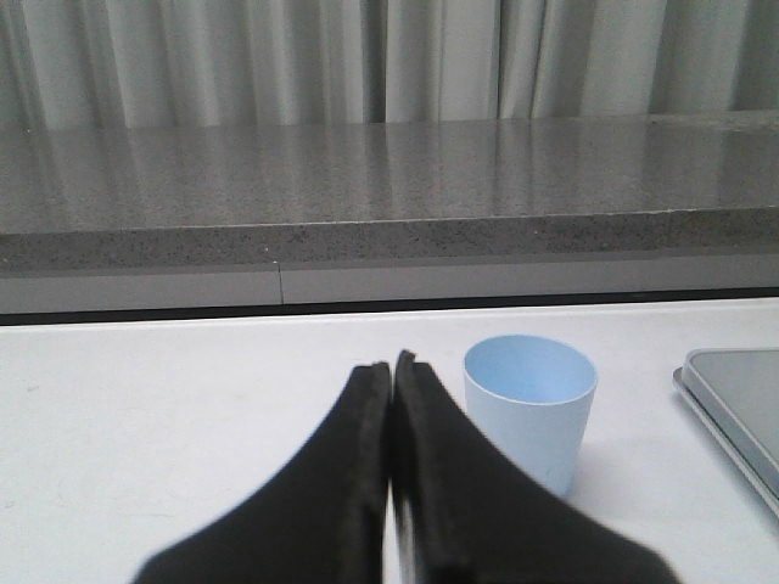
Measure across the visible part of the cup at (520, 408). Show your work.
True size ≈ 6.8 cm
Edges: (466, 395), (586, 425)
Apparent size = √((586 − 466)² + (425 − 395)²) = 124 px
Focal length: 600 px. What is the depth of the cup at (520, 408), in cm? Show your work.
Depth = focal length × true size / apparent size = 600 × 6.8 / 124 = 32.9 cm
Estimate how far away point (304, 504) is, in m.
0.069
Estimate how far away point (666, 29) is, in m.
1.129
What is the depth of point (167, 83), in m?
1.113
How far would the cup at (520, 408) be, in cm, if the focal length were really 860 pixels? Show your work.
Depth = focal length × true size / apparent size = 860 × 6.8 / 124 = 47.2 cm
